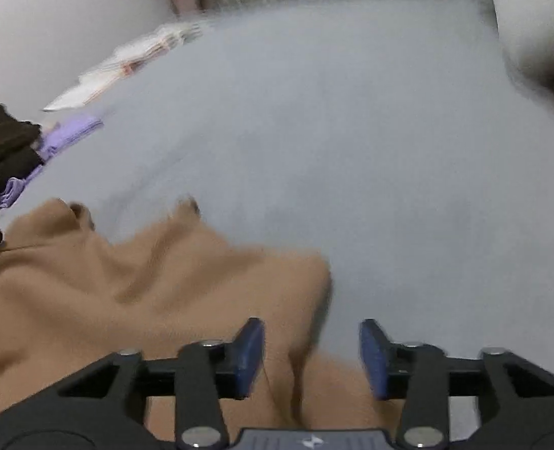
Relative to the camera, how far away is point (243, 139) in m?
0.50

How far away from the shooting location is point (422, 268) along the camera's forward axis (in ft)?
0.88

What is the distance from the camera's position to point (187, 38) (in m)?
1.32

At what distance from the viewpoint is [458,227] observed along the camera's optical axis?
289mm

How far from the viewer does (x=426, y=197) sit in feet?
1.07

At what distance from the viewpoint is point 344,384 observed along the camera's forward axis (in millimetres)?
188

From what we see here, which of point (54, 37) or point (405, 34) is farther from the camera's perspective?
point (54, 37)

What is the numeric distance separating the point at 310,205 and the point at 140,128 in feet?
1.48

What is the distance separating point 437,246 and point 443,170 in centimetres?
10.8

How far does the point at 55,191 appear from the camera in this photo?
0.57 m

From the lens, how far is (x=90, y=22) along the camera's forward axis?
1872 millimetres

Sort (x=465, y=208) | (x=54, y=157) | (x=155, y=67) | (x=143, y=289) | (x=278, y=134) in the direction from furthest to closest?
(x=155, y=67) > (x=54, y=157) > (x=278, y=134) > (x=465, y=208) > (x=143, y=289)

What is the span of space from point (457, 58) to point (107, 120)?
0.75m

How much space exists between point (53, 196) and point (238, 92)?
0.38 m

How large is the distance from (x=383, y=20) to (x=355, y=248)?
856 millimetres

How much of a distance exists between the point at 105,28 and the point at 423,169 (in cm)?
237.5

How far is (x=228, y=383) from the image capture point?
8.7 centimetres

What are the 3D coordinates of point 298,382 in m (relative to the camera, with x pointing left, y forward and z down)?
(-0.010, 0.191, 0.085)

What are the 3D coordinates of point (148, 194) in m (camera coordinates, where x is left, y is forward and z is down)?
(0.164, 0.460, -0.039)

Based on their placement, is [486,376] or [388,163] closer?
[486,376]

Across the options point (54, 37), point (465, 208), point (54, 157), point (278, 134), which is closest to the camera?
point (465, 208)

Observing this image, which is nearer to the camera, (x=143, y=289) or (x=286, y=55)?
(x=143, y=289)

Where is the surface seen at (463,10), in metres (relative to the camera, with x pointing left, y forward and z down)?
(-0.537, 0.895, -0.651)
